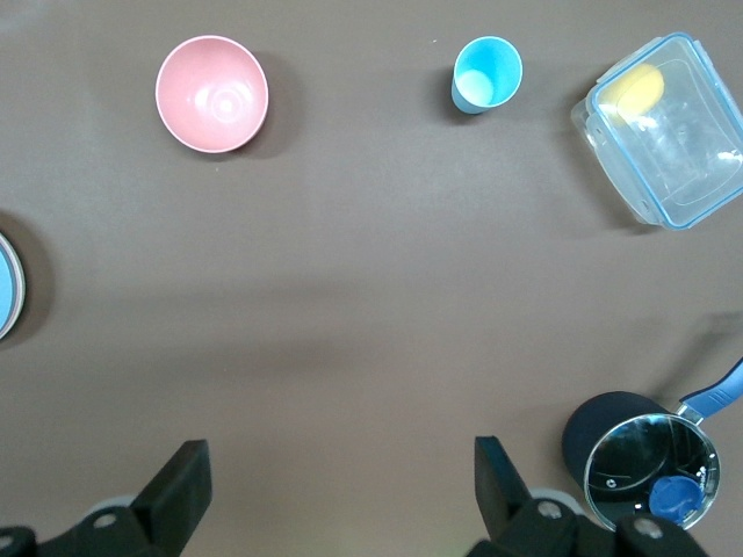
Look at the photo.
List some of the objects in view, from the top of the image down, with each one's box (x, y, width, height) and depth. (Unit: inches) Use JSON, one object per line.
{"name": "clear plastic container", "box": [572, 32, 171, 198], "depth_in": 20.4}
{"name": "pink bowl", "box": [156, 36, 112, 117], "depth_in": 22.6}
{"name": "blue cup", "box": [452, 36, 70, 78], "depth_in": 22.0}
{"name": "yellow object", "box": [599, 64, 65, 59], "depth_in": 20.1}
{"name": "blue round lid", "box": [0, 234, 24, 105], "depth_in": 23.1}
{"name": "blue plastic object", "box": [680, 359, 63, 60], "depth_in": 21.6}
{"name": "blue round lid", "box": [649, 476, 55, 49], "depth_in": 20.3}

